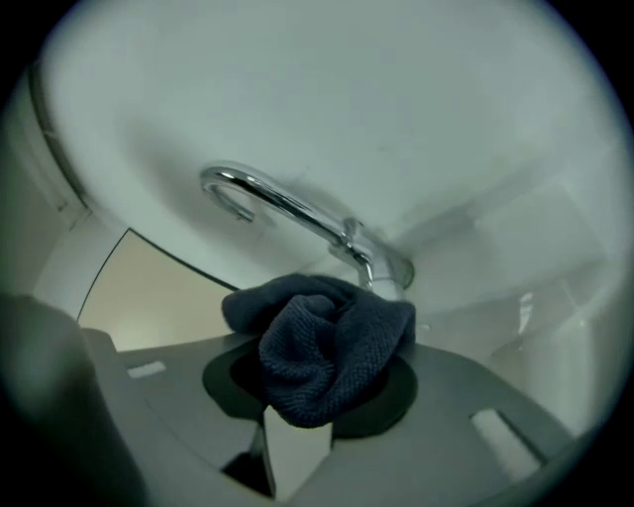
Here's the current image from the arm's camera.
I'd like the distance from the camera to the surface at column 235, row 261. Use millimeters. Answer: Approx. 470 mm.
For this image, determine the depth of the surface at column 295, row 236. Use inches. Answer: Approx. 10.8 in.
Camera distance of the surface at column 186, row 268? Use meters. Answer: Approx. 0.697 m.
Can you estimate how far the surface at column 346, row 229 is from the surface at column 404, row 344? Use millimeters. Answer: Approx. 109 mm.
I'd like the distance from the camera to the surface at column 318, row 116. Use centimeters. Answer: Approx. 11.3 cm.
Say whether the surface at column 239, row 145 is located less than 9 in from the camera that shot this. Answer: Yes.
